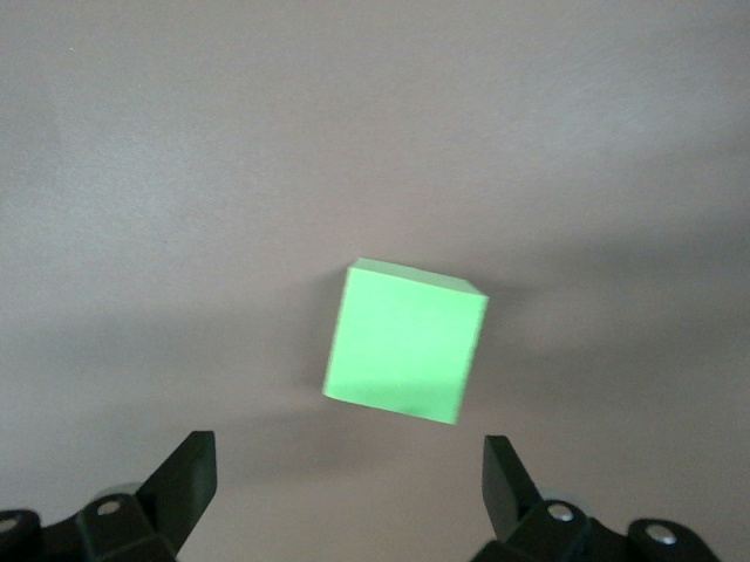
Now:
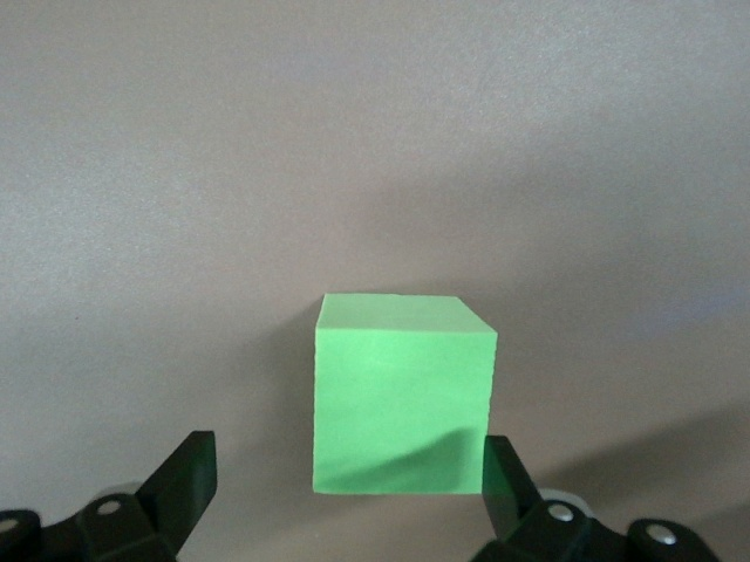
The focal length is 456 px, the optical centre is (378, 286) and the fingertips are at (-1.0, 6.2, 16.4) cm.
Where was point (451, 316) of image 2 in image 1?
[455, 284]
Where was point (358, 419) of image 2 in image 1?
[370, 344]
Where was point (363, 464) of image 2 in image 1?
[368, 380]
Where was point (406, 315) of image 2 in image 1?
[420, 277]
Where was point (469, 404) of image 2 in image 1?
[455, 348]
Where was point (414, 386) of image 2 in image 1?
[416, 327]
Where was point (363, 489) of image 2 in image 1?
[365, 402]
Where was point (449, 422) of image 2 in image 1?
[439, 359]
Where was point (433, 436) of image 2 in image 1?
[425, 369]
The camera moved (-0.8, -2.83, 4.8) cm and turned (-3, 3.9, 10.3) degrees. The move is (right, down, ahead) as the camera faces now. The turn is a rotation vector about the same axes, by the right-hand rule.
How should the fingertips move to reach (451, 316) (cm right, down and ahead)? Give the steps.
In image 1: (455, 284)
Lens distortion: small
Corrected for the turn = (455, 284) rotated by (3, -3.9, -10.3) degrees = (420, 249)
Parallax in y = 249 - 316 = -67 px
Pixels from centre = 249 - 286 = -37 px
Depth = (focal length * move down - pixels from centre * move ahead) / parallax = (456 * (-2.83) - (-37) * 4.8) / (-67) = (-1290.48 - (-177.6)) / (-67) = -1112.88 / (-67) = 16.6 cm
Right of the camera = (x - centre x) * depth / focal length = (451 - 378) * 16.6 / 456 = 2.7 cm
Down from the camera = (y - centre y) * depth / focal length = (316 - 286) * 16.6 / 456 = 1.1 cm
Offset = (right, down, depth) - fingertips = (2.7, 1.1, 16.6) - (-1.0, 6.2, 16.4) = (3.7, -5.1, 0.2) cm
Between the fingers? no
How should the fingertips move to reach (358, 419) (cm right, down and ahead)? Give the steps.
In image 1: (370, 344)
Lens distortion: small
Corrected for the turn = (370, 344) rotated by (3, -3.9, -10.3) degrees = (348, 323)
Parallax in y = 323 - 419 = -96 px
Pixels from centre = 323 - 286 = 37 px
Depth = (focal length * move down - pixels from centre * move ahead) / parallax = (456 * (-2.83) - 37 * 4.8) / (-96) = (-1290.48 - 177.6) / (-96) = -1468.08 / (-96) = 15.3 cm
Right of the camera = (x - centre x) * depth / focal length = (358 - 378) * 15.3 / 456 = -0.7 cm
Down from the camera = (y - centre y) * depth / focal length = (419 - 286) * 15.3 / 456 = 4.5 cm
Offset = (right, down, depth) - fingertips = (-0.7, 4.5, 15.3) - (-1.0, 6.2, 16.4) = (0.3, -1.7, -1.1) cm
Between the fingers? no
